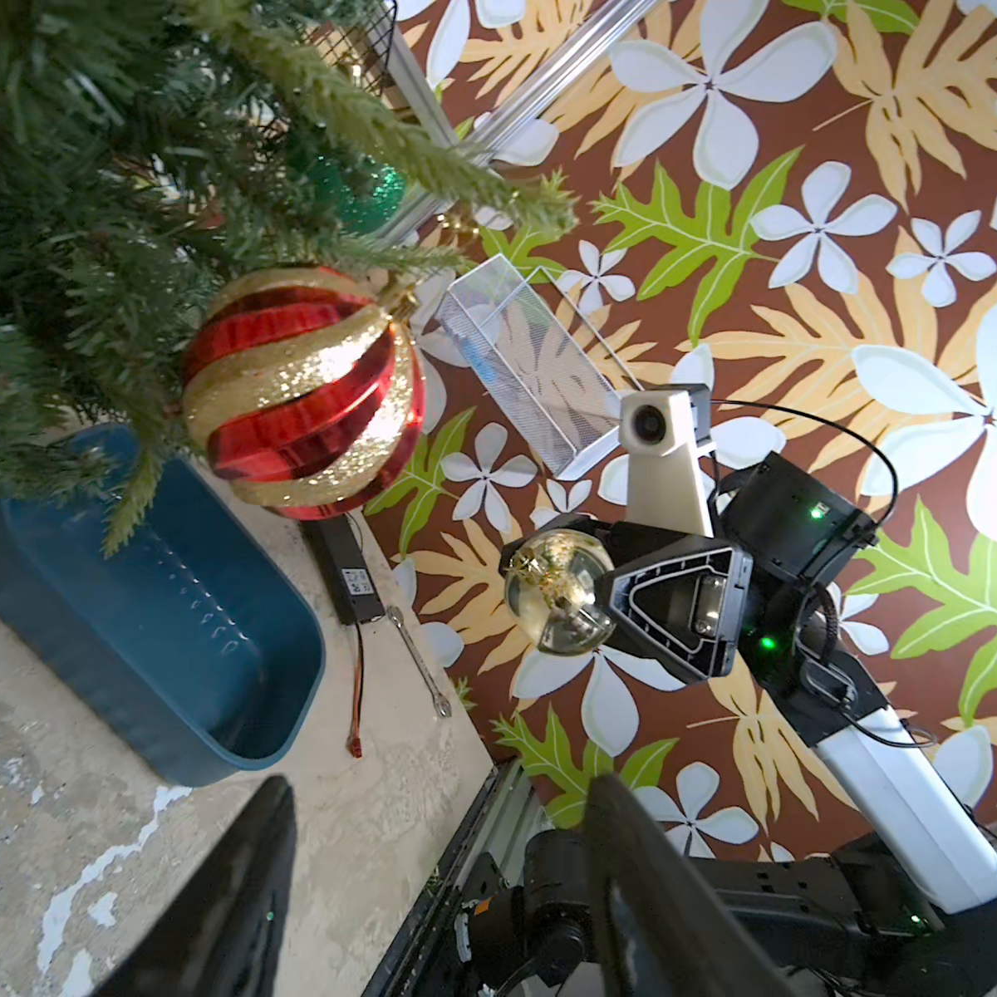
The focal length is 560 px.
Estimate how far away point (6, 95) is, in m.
0.153
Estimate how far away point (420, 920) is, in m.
0.494
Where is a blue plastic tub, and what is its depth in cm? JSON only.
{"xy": [166, 621], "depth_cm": 43.5}
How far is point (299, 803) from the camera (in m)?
0.453
